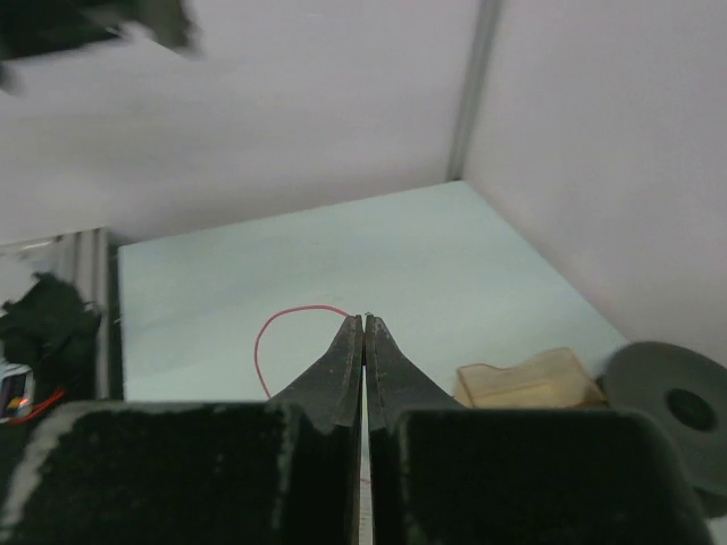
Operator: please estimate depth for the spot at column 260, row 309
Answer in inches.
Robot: 26.8 in
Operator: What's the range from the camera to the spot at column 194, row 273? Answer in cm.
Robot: 73.1 cm
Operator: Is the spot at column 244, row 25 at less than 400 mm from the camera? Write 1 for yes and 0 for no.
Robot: 0
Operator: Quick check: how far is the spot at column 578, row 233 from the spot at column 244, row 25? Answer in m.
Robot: 0.626 m
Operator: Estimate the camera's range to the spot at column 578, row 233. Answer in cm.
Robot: 73.2 cm
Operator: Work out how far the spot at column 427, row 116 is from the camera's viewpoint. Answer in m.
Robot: 0.900 m
